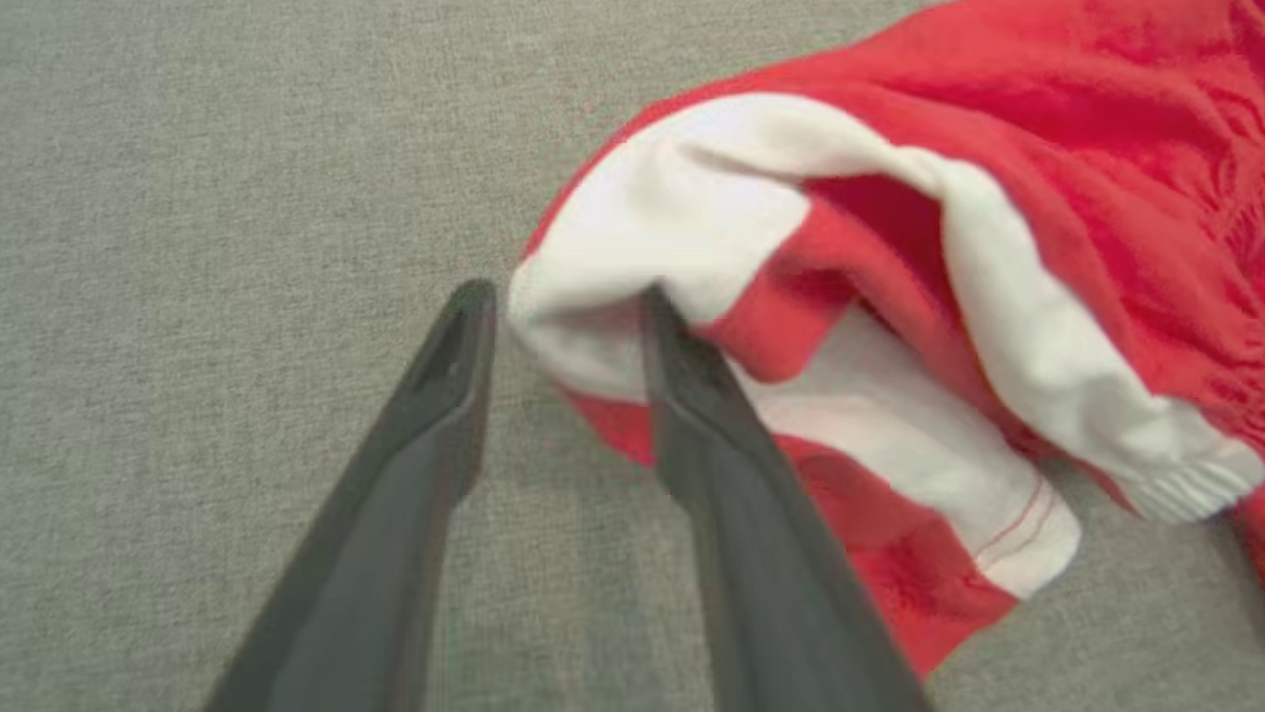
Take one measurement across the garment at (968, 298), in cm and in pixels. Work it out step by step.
Actual size ≈ 13.2 cm
Edge pixels: (953, 3), (985, 628)
Apparent size = √((985 - 953)² + (628 - 3)²) = 626 px
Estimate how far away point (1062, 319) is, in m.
0.098
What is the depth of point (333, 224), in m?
0.184
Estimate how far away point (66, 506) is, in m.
0.150
